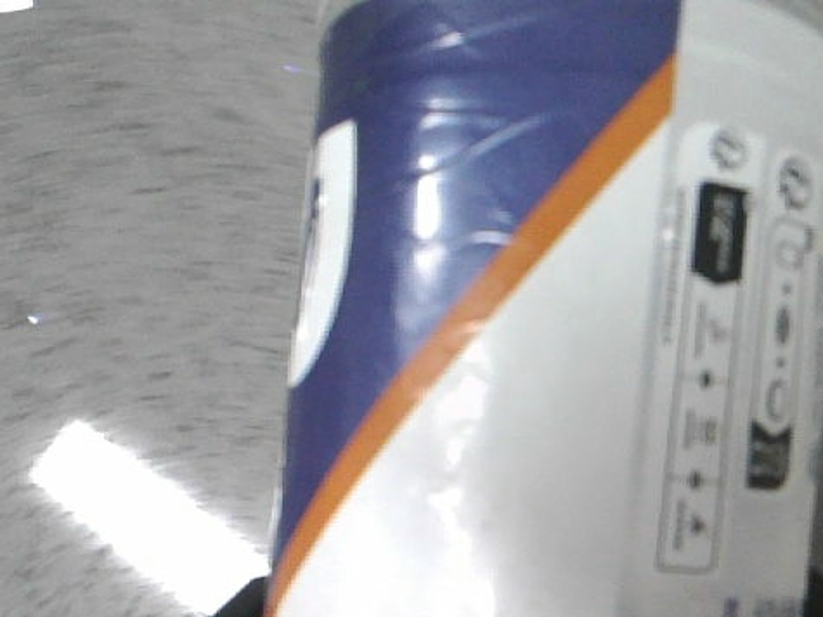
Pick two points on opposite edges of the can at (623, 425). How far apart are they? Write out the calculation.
Physical size: about 5.3 cm
Endpoints: (292, 393), (816, 444)
Size in the image = sqrt((816 - 292)^2 + (444 - 393)^2) = 526 px
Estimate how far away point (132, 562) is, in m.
0.227
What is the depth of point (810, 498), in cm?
8.8
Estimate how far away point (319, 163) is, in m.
0.086
